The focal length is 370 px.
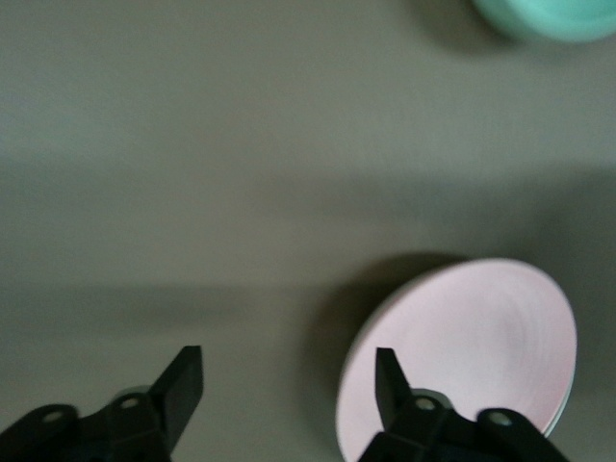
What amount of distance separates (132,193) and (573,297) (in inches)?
13.92

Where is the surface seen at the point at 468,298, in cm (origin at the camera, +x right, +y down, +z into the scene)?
(11.2, 4.6, 26.6)

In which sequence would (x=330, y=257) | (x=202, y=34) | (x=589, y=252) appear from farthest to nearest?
1. (x=589, y=252)
2. (x=330, y=257)
3. (x=202, y=34)

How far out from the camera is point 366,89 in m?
0.249

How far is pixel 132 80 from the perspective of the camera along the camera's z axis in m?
0.222

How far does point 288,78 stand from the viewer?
0.239 meters

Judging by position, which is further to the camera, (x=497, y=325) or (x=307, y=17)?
(x=497, y=325)

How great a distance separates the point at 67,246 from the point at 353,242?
0.188 metres

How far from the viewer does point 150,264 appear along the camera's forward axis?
0.245 metres

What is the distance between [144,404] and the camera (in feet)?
0.364

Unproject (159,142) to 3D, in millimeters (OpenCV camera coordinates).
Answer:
(-95, -58, 232)

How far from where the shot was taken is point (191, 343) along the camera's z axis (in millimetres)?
261

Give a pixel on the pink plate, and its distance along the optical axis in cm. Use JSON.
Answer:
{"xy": [473, 346], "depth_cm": 27.7}

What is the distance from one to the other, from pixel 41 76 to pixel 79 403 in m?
0.211

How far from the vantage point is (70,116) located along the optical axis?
220mm

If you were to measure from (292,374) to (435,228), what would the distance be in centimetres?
15.4

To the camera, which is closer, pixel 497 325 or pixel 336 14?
pixel 336 14

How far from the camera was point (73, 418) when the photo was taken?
0.108 metres
